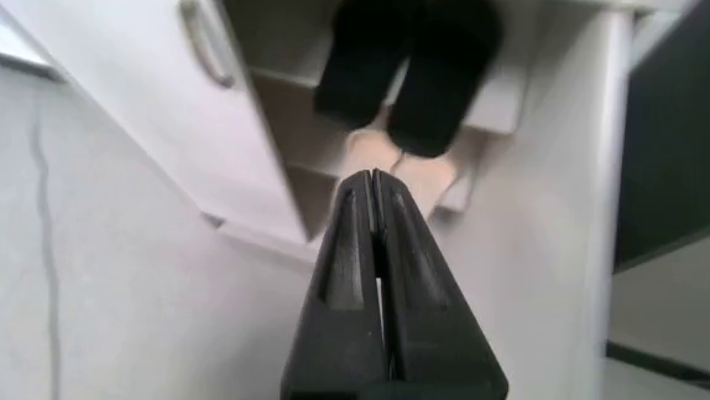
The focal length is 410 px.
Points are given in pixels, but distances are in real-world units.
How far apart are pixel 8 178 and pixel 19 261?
0.913 feet

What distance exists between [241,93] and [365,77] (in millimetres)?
157

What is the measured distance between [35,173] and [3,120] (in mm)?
245

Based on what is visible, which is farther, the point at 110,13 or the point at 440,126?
the point at 440,126

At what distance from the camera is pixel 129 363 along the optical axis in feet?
3.095

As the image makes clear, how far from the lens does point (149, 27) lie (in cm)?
31.1

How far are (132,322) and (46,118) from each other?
0.716 metres

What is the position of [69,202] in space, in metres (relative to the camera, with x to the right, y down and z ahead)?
(-0.810, 0.007, 1.114)

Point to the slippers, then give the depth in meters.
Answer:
(413, 60), 0.450 meters

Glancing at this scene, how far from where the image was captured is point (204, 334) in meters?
0.959

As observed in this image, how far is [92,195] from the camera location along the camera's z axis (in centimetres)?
111.7

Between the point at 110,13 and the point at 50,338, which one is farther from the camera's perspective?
the point at 50,338

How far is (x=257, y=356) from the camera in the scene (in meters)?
0.939

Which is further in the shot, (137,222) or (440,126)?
(137,222)

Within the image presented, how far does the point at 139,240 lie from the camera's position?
1.057 m

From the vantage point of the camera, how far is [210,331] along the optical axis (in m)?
0.962

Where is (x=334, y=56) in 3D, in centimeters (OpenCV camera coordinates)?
(-2.4, -16.5, 46.5)

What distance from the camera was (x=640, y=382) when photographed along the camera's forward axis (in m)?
0.912
